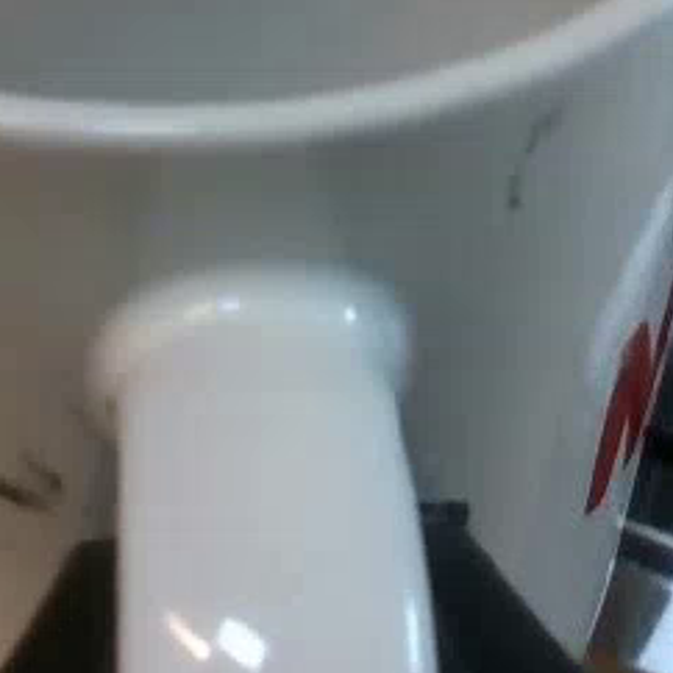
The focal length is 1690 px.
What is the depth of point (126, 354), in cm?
10.5
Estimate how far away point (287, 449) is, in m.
0.095
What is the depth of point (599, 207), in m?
0.119
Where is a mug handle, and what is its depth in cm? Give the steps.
Position in the image: (276, 610)
Edge pixels: (121, 600), (426, 580)
Size in the image = √((426 - 121)² + (600 - 580)²) = 306 px
Actual size ≈ 1.6 cm
Depth = focal length × actual size / size in the image = 1690 × 1.6 / 306 = 8.8 cm
